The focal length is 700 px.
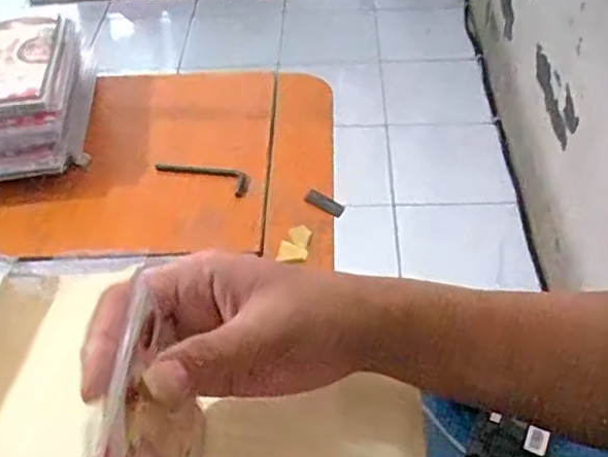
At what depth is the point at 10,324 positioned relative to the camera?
46.0 centimetres

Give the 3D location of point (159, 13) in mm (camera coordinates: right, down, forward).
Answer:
(-552, -820, 2675)

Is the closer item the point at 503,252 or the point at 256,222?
the point at 256,222

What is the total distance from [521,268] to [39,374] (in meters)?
1.229

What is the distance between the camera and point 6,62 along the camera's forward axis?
55.9 centimetres

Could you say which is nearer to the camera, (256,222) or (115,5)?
(256,222)

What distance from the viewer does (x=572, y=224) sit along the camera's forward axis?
1428 millimetres

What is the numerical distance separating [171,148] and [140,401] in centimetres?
33.9

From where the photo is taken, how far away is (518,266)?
149.3 cm

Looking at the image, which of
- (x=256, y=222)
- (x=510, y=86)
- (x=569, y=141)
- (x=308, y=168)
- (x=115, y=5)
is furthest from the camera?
(x=115, y=5)

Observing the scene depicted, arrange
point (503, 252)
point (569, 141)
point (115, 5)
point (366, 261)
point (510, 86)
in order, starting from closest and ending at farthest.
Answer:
point (569, 141), point (503, 252), point (366, 261), point (510, 86), point (115, 5)

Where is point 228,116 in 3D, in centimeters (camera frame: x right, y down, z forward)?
(-6.5, -9.6, 60.5)

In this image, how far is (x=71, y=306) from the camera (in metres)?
0.463

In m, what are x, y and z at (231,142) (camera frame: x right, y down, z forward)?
(-0.062, -0.074, 0.605)

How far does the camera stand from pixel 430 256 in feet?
5.268

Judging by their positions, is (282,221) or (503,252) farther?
(503,252)

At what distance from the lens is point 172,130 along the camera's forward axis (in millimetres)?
606

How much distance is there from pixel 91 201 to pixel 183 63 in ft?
7.970

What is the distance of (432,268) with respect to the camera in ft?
5.310

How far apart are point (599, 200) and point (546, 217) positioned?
11.9 cm

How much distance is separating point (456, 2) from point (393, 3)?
232 millimetres

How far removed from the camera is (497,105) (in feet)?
6.614

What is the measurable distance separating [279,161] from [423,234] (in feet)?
3.242
